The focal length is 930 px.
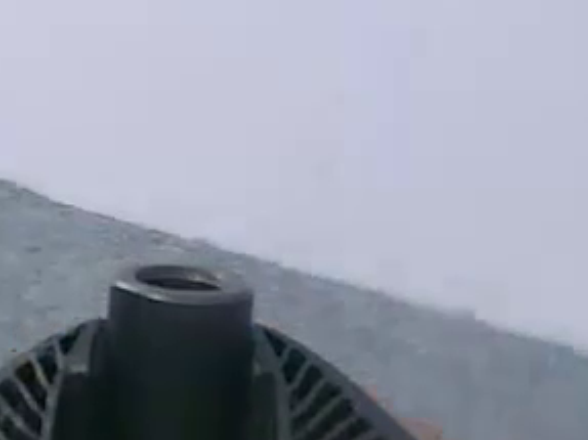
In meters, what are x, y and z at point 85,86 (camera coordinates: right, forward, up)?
(-0.101, 0.438, 0.064)

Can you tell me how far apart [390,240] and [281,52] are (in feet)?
0.319

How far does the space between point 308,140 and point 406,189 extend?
0.157 ft

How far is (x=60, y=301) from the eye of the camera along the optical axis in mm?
389

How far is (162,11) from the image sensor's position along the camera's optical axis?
412mm

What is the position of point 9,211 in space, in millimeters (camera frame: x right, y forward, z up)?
(-143, 457, 4)

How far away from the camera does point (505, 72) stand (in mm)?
378

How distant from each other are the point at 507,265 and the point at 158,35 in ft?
0.603

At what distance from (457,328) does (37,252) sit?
19.3 centimetres

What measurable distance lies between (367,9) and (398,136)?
2.20 inches

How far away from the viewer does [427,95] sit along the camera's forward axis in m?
0.390

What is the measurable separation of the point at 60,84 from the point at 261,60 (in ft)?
0.347

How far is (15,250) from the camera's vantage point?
42.4cm

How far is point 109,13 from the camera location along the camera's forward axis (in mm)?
420

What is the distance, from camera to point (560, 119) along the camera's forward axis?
1.241 feet

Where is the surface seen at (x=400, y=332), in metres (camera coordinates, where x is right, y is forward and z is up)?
(0.045, 0.409, -0.048)

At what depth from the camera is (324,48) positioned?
396 millimetres

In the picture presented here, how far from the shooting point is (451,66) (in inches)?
15.08
